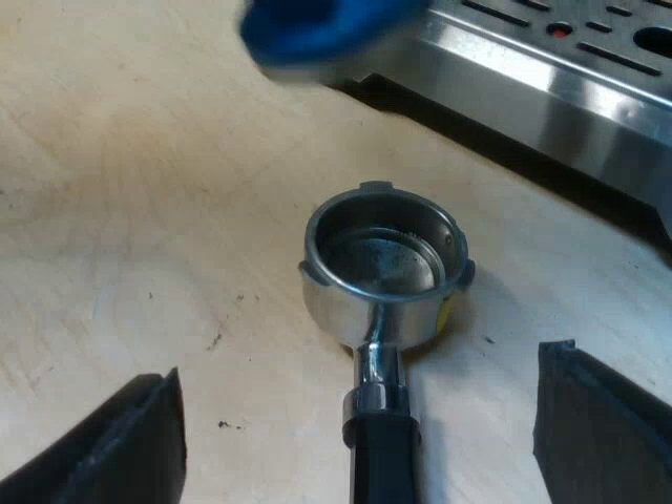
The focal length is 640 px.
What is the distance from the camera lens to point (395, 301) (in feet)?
0.718

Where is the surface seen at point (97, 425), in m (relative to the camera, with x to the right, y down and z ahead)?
(-0.032, 0.021, 0.084)

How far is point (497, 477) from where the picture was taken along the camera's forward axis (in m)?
0.217

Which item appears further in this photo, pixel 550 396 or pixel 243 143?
pixel 243 143

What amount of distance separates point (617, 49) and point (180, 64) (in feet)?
0.835

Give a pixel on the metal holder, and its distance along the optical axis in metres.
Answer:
(383, 263), 0.266 metres

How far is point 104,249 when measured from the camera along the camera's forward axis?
0.999 ft

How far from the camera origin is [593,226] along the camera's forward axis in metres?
0.282

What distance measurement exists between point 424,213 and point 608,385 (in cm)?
16.8

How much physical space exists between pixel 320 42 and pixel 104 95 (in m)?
0.277

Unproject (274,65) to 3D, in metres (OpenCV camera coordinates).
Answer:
(-0.018, -0.049, 0.160)

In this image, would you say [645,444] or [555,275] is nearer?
[645,444]

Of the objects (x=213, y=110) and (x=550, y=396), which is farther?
(x=213, y=110)

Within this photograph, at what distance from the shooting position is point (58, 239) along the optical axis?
0.312 meters

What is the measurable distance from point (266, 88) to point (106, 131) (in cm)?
9.3

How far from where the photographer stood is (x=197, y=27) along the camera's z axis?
0.425 m

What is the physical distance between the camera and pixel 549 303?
0.259 m

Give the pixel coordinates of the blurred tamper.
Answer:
(310,26)

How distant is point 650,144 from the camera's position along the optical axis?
0.798 feet
